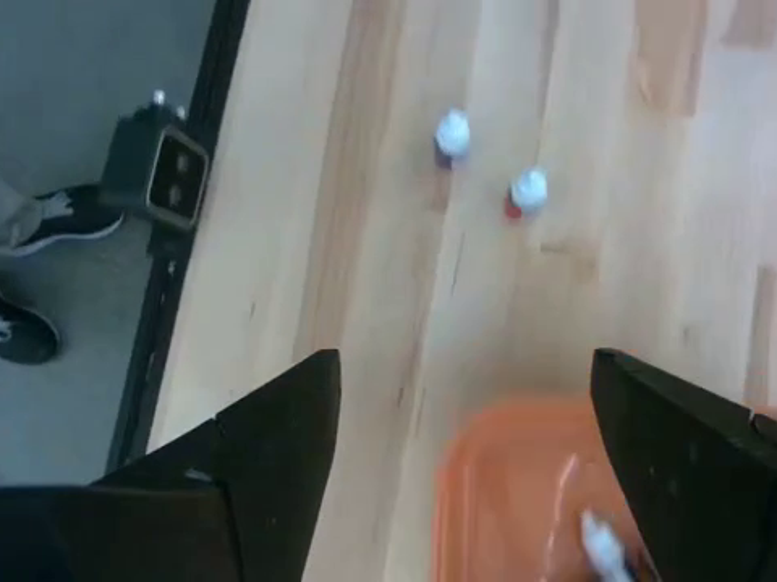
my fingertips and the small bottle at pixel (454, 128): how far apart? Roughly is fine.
Approximately 18cm.
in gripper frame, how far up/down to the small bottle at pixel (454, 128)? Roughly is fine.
Up 4cm.
